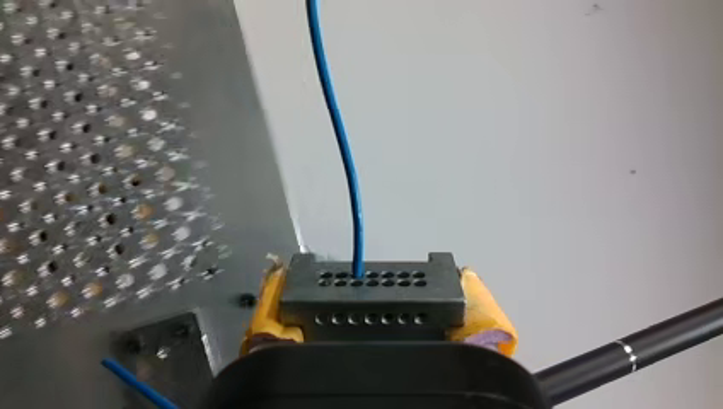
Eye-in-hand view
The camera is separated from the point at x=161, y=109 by 0.336 meters.
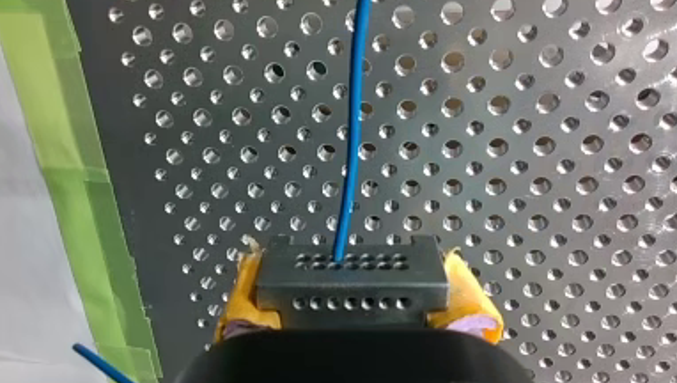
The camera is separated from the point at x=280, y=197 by 0.276 meters.
